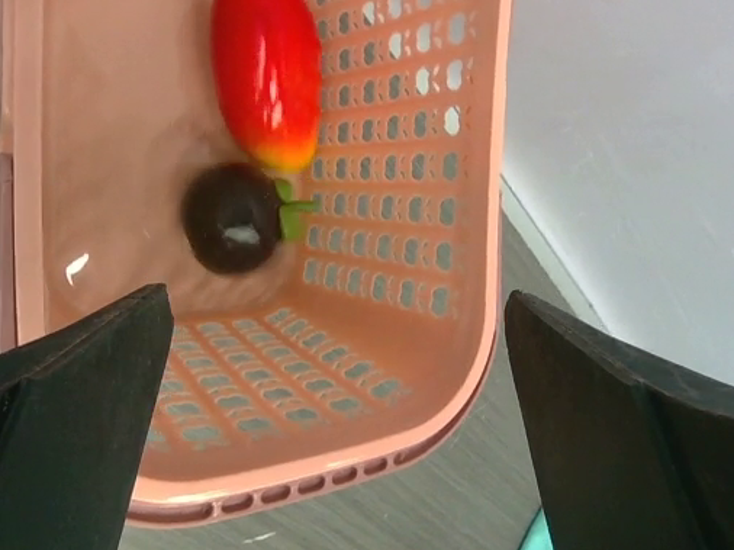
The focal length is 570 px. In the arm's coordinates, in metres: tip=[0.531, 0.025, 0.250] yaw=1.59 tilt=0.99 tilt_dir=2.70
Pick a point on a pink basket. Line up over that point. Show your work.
Pink basket: pixel (462, 363)
Going straight down, the gripper lands at: (126, 250)
Offset right in the picture ~ 0.106 m
Offset up in the picture ~ -0.045 m
Picture right, in the arm's axes = (cos(yaw), sin(yaw)) = (cos(1.59), sin(1.59)) = (-0.019, 1.000)
Picture up, in the arm's axes = (-sin(yaw), cos(yaw)) = (-1.000, -0.019)
Move = offset right * picture right + offset up * picture up = 0.106 * (-0.019, 1.000) + (-0.045) * (-1.000, -0.019) = (0.043, 0.107) m
Goal = tip + move = (0.531, 0.025) + (0.043, 0.107) = (0.574, 0.132) m
Distance to move = sqrt(0.043**2 + 0.107**2) = 0.115 m
Already lined up (within 0.02 m)? 0.115 >= 0.02, so no
